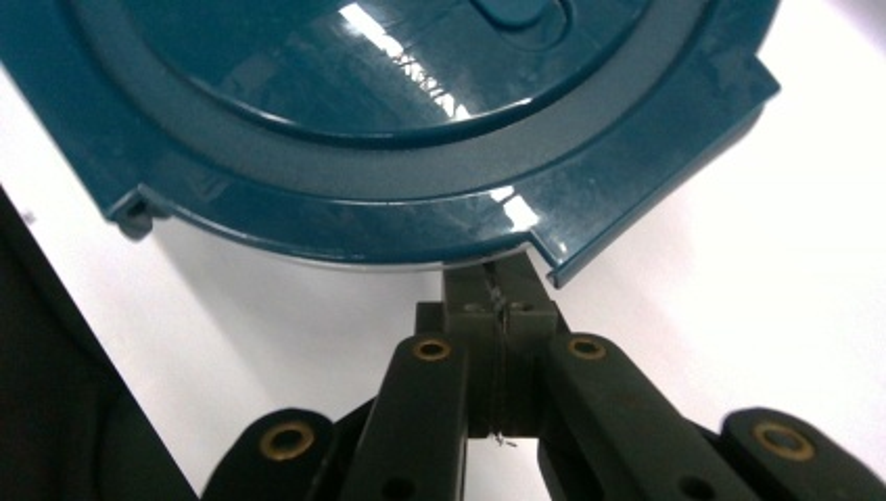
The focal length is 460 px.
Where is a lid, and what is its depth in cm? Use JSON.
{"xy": [366, 130], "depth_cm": 8.2}
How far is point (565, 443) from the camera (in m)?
0.067
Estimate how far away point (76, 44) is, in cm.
8.6
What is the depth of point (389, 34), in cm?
8.4
